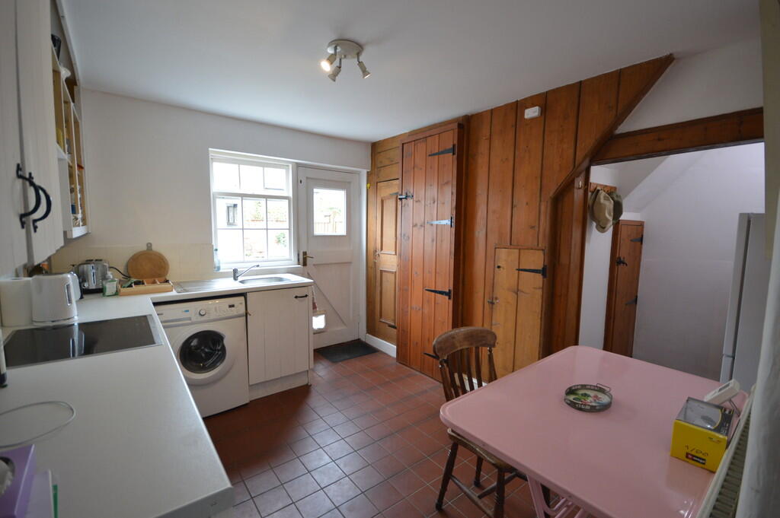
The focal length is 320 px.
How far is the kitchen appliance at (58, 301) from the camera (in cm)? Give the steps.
Edges: (54, 274), (54, 323)
Physical span ≈ 23.1 cm
Span in pixels = 323 - 274 = 49 px
Distance = focal length * physical span / span in pixels = 320 * 23.1 / 49 = 150.9 cm
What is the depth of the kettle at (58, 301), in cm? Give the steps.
Edges: (54, 273), (54, 323)
Physical span ≈ 23.1 cm
Span in pixels = 323 - 273 = 50 px
Distance = focal length * physical span / span in pixels = 320 * 23.1 / 50 = 147.8 cm
